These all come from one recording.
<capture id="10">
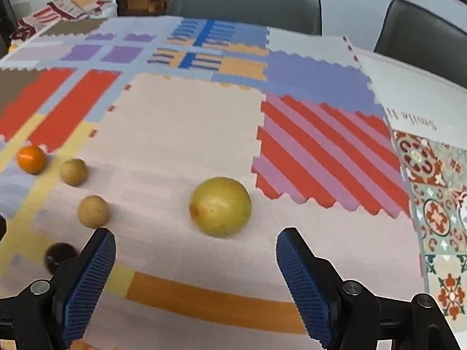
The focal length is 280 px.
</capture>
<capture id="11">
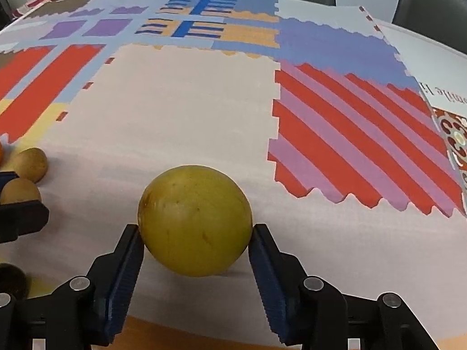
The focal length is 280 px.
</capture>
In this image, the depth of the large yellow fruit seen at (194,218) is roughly 9.7cm.
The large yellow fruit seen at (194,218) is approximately 4.6cm in width.
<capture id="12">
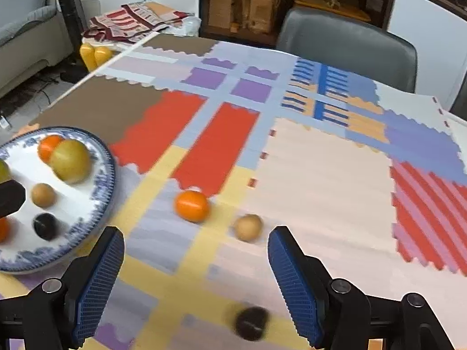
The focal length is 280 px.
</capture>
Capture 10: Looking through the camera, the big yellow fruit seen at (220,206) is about 19.8cm away.
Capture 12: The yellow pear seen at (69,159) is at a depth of 28.0cm.
